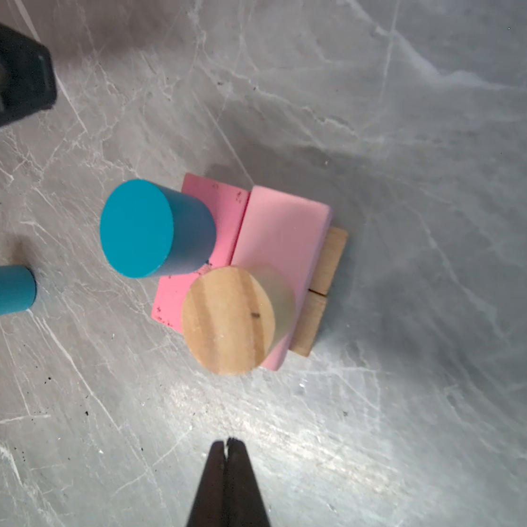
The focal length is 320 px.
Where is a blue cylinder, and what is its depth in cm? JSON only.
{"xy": [157, 225], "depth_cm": 9.9}
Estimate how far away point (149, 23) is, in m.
0.17
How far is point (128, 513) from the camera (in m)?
0.19
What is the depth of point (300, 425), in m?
0.15
